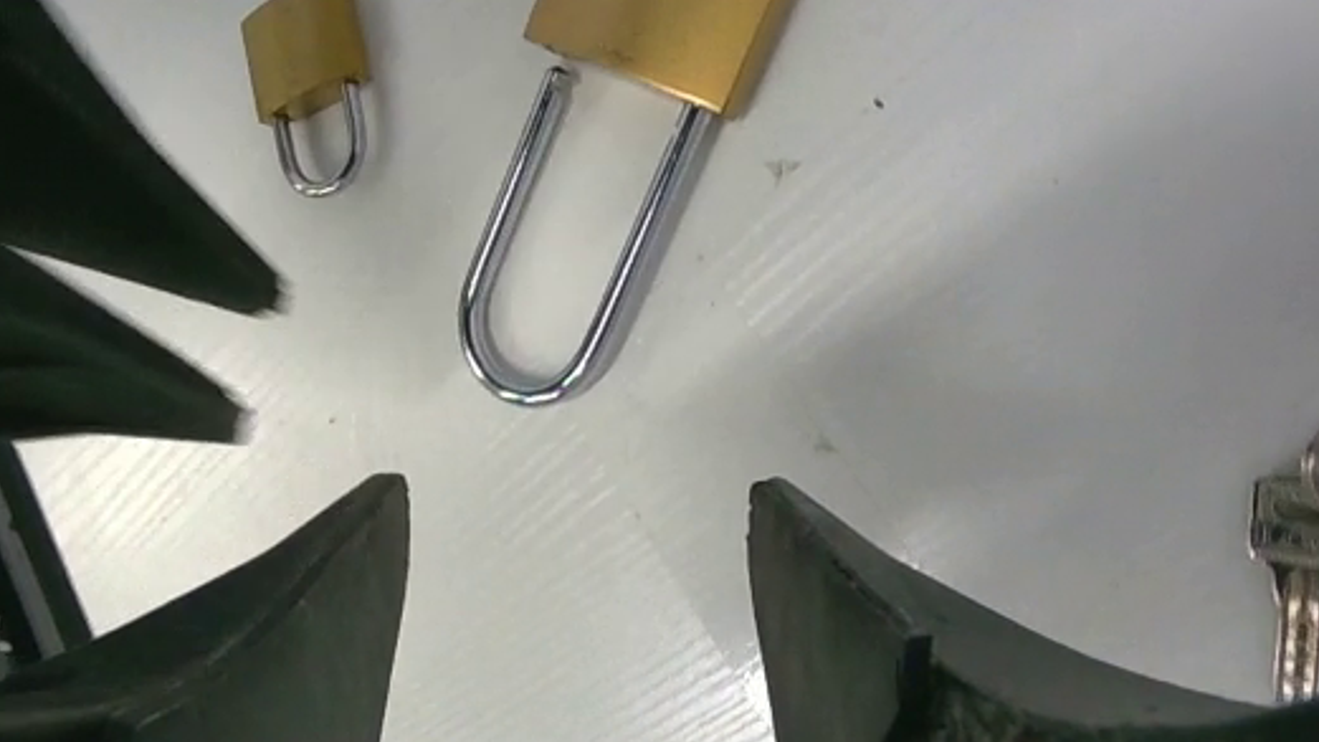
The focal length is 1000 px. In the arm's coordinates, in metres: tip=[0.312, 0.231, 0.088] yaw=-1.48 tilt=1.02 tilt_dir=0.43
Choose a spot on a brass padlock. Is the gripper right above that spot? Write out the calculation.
Brass padlock: pixel (305, 39)
Where the gripper would land: (755, 482)
Gap right in the image ≈ -0.121 m
Gap up in the image ≈ 0.119 m
Image right, in the arm's axes = (cos(yaw), sin(yaw)) = (cos(-1.48), sin(-1.48)) = (0.091, -0.996)
Image up, in the arm's axes = (-sin(yaw), cos(yaw)) = (0.996, 0.091)
Move = gap right × image right + gap up × image up = -0.121 × (0.091, -0.996) + 0.119 × (0.996, 0.091) = (0.108, 0.131) m
New position = tip + move = (0.312, 0.231) + (0.108, 0.131) = (0.420, 0.362) m
Length of the move = √(0.108² + 0.131²) = 0.170 m
Lined up (within 0.02 m)? 0.170 ≥ 0.02, so no
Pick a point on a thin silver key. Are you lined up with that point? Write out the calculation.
Thin silver key: pixel (1317, 550)
Where the gripper would land: (755, 482)
Gap right in the image ≈ 0.102 m
Gap up in the image ≈ -0.009 m
Image right, in the arm's axes = (cos(yaw), sin(yaw)) = (cos(-1.48), sin(-1.48)) = (0.091, -0.996)
Image up, in the arm's axes = (-sin(yaw), cos(yaw)) = (0.996, 0.091)
Move = gap right × image right + gap up × image up = 0.102 × (0.091, -0.996) + (-0.009) × (0.996, 0.091) = (0.000, -0.102) m
New position = tip + move = (0.312, 0.231) + (0.000, -0.102) = (0.312, 0.129) m
Length of the move = √(0.000² + (-0.102)²) = 0.102 m
Lined up (within 0.02 m)? 0.102 ≥ 0.02, so no
